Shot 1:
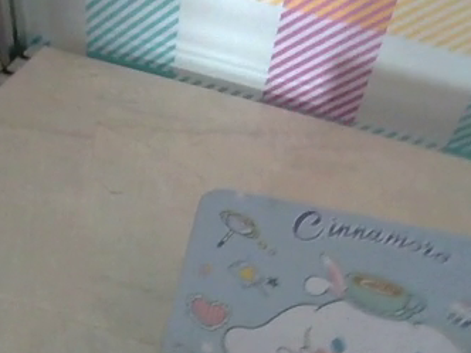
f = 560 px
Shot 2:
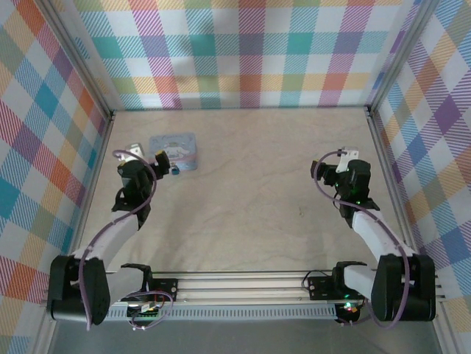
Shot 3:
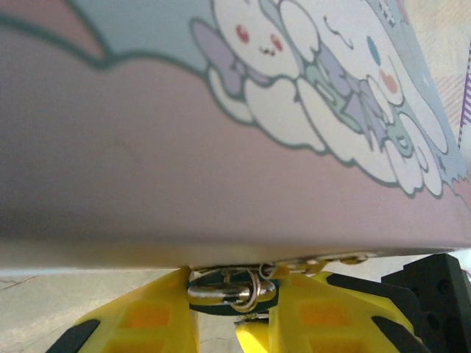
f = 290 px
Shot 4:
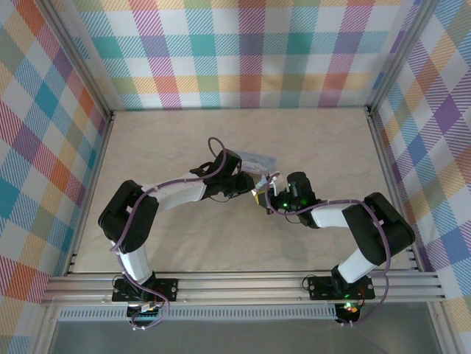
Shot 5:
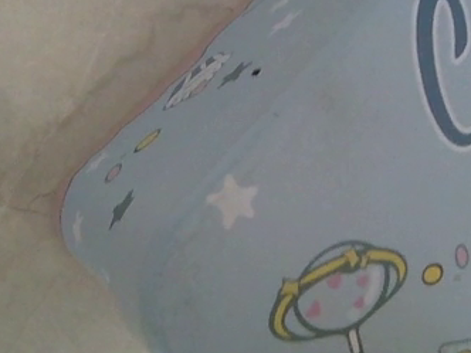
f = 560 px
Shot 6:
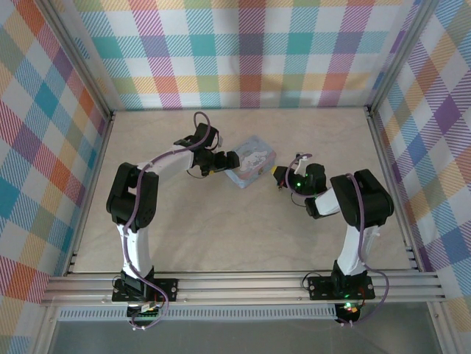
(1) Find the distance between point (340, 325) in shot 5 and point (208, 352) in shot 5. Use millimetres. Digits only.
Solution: 19
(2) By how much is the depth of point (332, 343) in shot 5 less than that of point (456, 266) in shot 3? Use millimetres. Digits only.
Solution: 59
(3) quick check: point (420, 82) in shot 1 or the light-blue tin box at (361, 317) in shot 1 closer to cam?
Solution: light-blue tin box at (361, 317) in shot 1
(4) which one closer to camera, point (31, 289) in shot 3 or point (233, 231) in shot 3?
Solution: point (233, 231) in shot 3
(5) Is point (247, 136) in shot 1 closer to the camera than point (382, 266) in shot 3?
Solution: no
